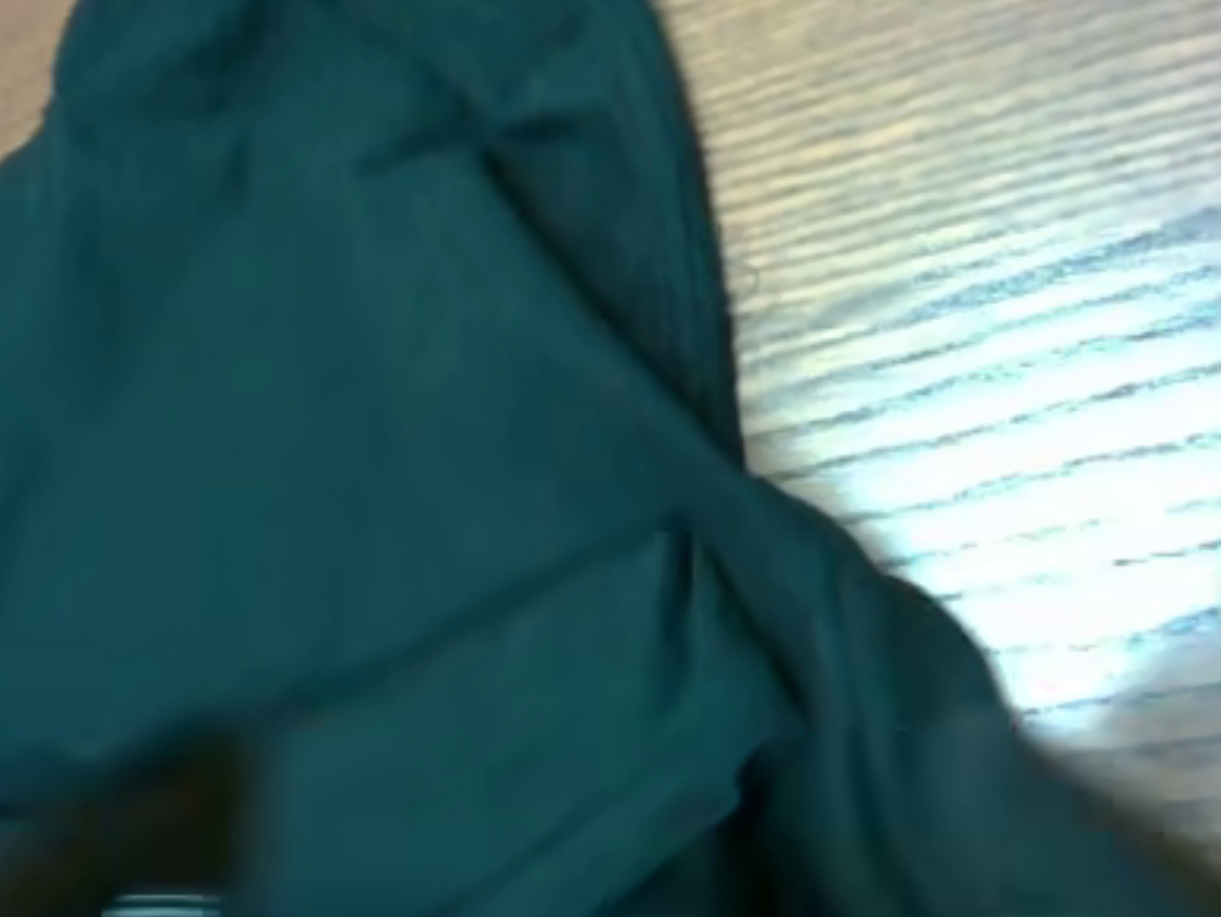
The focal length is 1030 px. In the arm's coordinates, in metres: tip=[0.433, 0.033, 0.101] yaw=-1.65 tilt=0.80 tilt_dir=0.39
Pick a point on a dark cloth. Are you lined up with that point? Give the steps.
Dark cloth: at (232, 441)
Spot straight below the gripper: (829, 718)
Gap right in the image ≈ -0.158 m
Gap up in the image ≈ 0.065 m
Image right, in the arm's axes = (cos(yaw), sin(yaw)) = (cos(-1.65), sin(-1.65)) = (-0.079, -0.997)
Image up, in the arm's axes = (-sin(yaw), cos(yaw)) = (0.997, -0.079)
Move = gap right · image right + gap up · image up = -0.158 · (-0.079, -0.997) + 0.065 · (0.997, -0.079) = (0.077, 0.152) m
New position = tip + move = (0.433, 0.033) + (0.077, 0.152) = (0.510, 0.185) m
Length of the move = √(0.077² + 0.152²) = 0.170 m
Lined up (within 0.02 m)? 0.170 ≥ 0.02, so no
